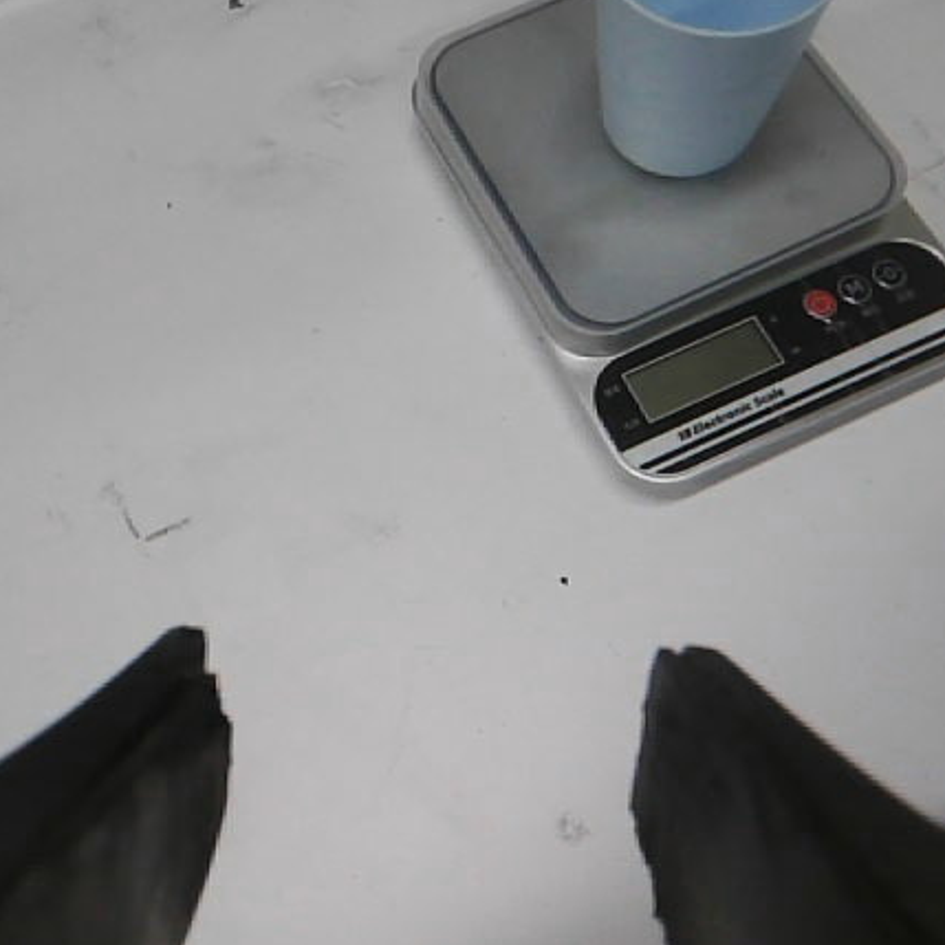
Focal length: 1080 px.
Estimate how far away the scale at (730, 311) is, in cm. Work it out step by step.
True size ≈ 14.5 cm
Opposite edges: (528, 299), (862, 111)
Size in pixels = √((862 - 528)² + (299 - 111)²) = 383 px
Depth = focal length × true size / size in pixels = 1080 × 14.5 / 383 = 40.9 cm
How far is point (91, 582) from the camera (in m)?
0.381
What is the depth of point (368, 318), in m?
0.419
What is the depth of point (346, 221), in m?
0.437
